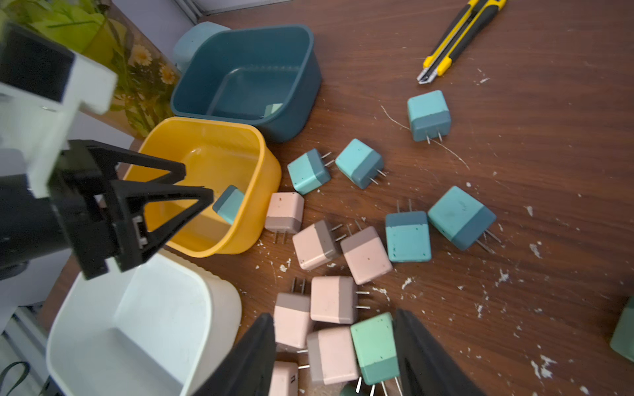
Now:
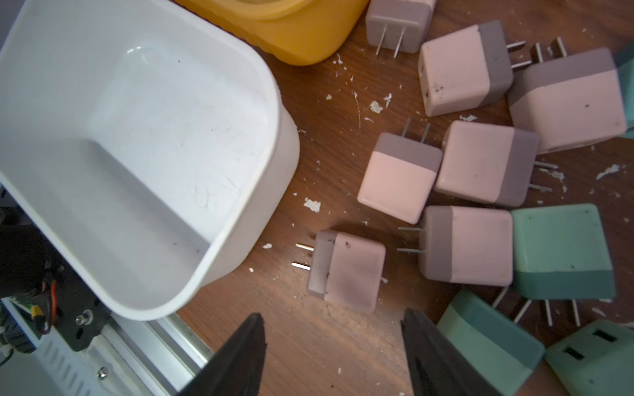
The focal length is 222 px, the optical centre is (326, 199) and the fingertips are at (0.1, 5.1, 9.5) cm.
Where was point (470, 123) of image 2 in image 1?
[320, 277]
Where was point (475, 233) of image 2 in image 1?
[331, 348]
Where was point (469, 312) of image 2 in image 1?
out of view
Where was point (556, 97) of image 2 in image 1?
[355, 255]
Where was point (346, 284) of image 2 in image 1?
out of view
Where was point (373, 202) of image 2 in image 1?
[281, 340]
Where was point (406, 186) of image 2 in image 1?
[294, 325]
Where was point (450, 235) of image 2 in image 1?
[319, 352]
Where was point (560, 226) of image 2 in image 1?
[372, 332]
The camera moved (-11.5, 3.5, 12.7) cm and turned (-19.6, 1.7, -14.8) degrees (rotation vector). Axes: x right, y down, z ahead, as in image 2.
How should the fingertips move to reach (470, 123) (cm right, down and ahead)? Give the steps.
Match in image 1: (320, 277)
Lens distortion: small
With the camera's turn undone = (320, 277) rotated by (19.6, -1.7, 14.8) degrees = (305, 194)
Shift in x = 305 - 470 = -165 px
Pixels from centre = 305 - 326 = -21 px
Depth = (focal length · move right - pixels from centre · move ahead) / shift = (222 · (-11.5) - (-21) · 12.7) / (-165) = (-2553 - (-266.7)) / (-165) = -2286.3 / (-165) = 13.9 cm
Right of the camera ≈ 9.0 cm
Down from the camera ≈ -4.4 cm
Offset = (right, down, depth) - fingertips = (9.0, -4.4, 13.9) - (0.1, 5.1, 9.5) = (8.9, -9.5, 4.4) cm
Would closing now pinch that exact spot? no
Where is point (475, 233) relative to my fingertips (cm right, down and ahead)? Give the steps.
Match in image 1: (331, 348)
Lens distortion: small
With the camera's turn undone = (331, 348) rotated by (19.6, -1.7, 14.8) degrees = (300, 253)
Shift in x = 300 - 475 = -175 px
Pixels from centre = 300 - 326 = -26 px
Depth = (focal length · move right - pixels from centre · move ahead) / shift = (222 · (-11.5) - (-26) · 12.7) / (-175) = (-2553 - (-330.2)) / (-175) = -2222.8 / (-175) = 12.7 cm
Right of the camera = (x - centre x) · depth / focal length = (475 - 326) · 12.7 / 222 = 8.5 cm
Down from the camera = (y - centre y) · depth / focal length = (233 - 199) · 12.7 / 222 = 1.9 cm
Offset = (right, down, depth) - fingertips = (8.5, 1.9, 12.7) - (0.1, 5.1, 9.5) = (8.4, -3.2, 3.2) cm
Would closing now pinch that exact spot? no
